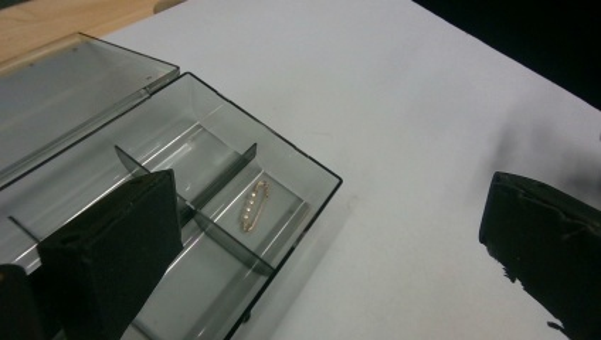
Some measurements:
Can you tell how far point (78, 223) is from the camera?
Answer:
Estimated at 6.1 centimetres.
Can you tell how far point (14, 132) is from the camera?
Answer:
Estimated at 19.6 centimetres.
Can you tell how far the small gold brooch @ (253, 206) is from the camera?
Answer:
Estimated at 20.7 centimetres.
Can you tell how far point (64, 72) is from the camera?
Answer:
Estimated at 22.8 centimetres.
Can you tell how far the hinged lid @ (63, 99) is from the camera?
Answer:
Estimated at 21.6 centimetres.
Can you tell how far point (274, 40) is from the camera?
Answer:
Estimated at 30.7 centimetres.
